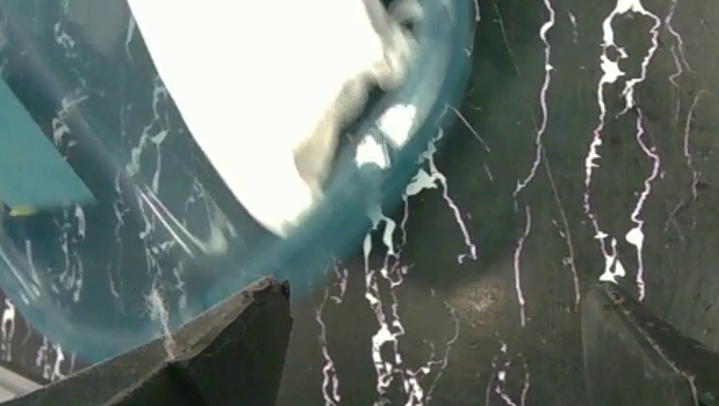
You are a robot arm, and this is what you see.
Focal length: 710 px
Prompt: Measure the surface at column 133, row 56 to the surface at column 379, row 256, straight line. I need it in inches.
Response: 9.9 inches.

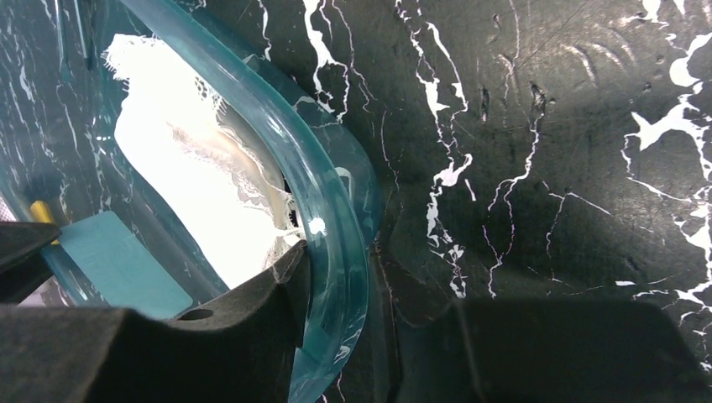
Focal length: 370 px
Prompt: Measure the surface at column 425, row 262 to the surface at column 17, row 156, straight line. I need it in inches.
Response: 24.5 inches.

